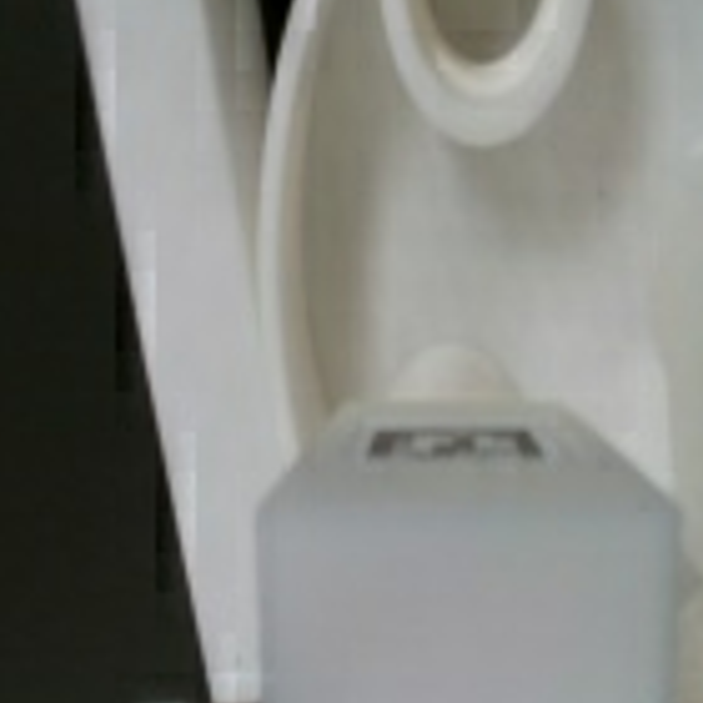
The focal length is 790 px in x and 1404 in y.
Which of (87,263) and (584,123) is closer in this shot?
(584,123)

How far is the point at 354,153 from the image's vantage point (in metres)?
0.145

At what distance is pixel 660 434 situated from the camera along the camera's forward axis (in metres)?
0.148

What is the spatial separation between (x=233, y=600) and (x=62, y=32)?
0.247 ft

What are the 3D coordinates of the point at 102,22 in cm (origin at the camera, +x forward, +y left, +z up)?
(13.2, 4.0, 3.0)

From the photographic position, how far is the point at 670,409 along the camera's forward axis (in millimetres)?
144

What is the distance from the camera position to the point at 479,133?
12.6 centimetres

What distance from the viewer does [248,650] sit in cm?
14.6

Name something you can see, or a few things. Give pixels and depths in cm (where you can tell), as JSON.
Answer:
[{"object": "blocky white leg", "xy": [464, 645]}, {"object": "round seat", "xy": [389, 268], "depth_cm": 15.0}]

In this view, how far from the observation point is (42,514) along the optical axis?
7.31 inches

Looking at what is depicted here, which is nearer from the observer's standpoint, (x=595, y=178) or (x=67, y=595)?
(x=595, y=178)

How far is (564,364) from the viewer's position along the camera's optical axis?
0.491 feet

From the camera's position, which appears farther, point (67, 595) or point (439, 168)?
point (67, 595)

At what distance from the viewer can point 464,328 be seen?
151 mm

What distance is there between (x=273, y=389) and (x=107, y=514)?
0.063 metres

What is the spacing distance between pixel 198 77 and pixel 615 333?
0.080 m

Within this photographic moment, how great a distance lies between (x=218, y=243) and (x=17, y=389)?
0.233ft

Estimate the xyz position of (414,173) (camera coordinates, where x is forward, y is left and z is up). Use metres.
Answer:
(0.147, -0.012, 0.019)
